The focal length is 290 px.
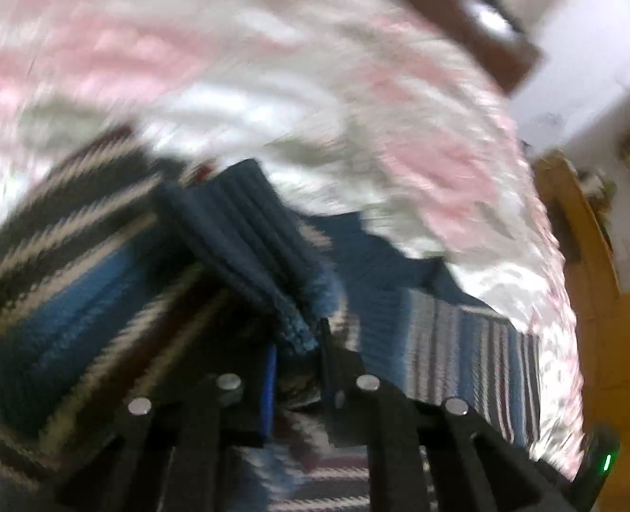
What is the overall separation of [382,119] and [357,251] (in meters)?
0.26

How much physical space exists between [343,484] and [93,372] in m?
0.17

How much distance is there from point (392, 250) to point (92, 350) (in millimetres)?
255

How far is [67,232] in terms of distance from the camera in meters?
0.09

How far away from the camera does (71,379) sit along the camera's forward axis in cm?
8.0

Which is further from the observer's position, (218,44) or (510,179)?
(510,179)

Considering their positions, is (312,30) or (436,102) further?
(436,102)

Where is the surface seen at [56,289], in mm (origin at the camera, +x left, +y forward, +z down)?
(106, 84, 14)

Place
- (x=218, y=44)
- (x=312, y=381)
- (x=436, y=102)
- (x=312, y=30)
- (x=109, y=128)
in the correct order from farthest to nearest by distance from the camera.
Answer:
1. (x=436, y=102)
2. (x=312, y=30)
3. (x=218, y=44)
4. (x=109, y=128)
5. (x=312, y=381)

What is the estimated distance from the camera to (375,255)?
0.26 metres

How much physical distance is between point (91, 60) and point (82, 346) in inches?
9.75

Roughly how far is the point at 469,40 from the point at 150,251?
1.66m

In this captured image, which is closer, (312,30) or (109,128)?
(109,128)

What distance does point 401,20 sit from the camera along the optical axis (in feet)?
2.55

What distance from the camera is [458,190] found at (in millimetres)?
439

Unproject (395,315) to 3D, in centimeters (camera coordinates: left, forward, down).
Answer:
(-6.7, 23.4, 5.0)

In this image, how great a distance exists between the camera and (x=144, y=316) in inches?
4.58

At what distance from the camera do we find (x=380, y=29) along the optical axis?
0.64 metres

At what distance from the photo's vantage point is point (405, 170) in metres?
0.36

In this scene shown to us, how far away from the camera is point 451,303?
0.949 ft

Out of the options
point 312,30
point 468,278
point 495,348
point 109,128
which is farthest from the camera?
point 312,30

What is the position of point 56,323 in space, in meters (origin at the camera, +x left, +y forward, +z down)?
(0.105, 0.081, 0.028)

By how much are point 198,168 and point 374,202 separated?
18.1 centimetres
